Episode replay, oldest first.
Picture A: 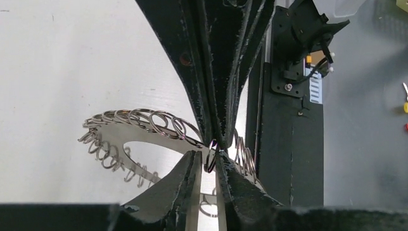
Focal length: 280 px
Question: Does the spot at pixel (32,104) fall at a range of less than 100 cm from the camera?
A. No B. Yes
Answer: B. Yes

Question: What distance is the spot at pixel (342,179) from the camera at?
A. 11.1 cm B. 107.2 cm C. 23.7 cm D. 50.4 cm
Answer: D. 50.4 cm

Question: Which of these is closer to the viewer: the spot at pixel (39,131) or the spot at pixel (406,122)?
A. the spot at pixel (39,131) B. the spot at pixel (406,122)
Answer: A. the spot at pixel (39,131)

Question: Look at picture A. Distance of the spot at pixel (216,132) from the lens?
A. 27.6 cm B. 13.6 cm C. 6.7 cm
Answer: B. 13.6 cm

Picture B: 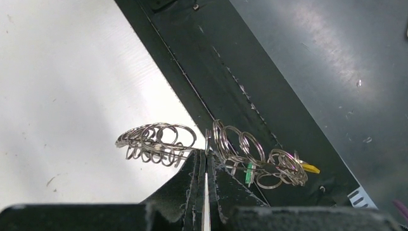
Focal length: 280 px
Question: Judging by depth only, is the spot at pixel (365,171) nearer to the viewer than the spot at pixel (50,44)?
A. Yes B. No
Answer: A. Yes

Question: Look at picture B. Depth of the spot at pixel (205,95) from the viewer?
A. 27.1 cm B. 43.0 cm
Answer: B. 43.0 cm

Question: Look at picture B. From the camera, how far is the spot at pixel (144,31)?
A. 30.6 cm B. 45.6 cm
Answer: B. 45.6 cm

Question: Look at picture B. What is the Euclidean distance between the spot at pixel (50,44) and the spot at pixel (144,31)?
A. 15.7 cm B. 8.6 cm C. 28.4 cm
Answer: A. 15.7 cm

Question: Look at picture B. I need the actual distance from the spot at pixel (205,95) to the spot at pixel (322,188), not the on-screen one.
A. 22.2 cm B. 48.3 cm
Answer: A. 22.2 cm

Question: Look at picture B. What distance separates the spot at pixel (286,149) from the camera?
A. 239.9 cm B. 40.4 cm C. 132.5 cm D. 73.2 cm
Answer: B. 40.4 cm

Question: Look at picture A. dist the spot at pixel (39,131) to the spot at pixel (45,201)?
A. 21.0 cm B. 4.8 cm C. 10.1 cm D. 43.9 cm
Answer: C. 10.1 cm

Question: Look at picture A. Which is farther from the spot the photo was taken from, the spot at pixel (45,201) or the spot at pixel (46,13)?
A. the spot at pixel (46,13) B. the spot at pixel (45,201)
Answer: A. the spot at pixel (46,13)

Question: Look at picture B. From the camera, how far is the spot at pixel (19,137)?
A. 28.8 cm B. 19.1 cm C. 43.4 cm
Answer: C. 43.4 cm

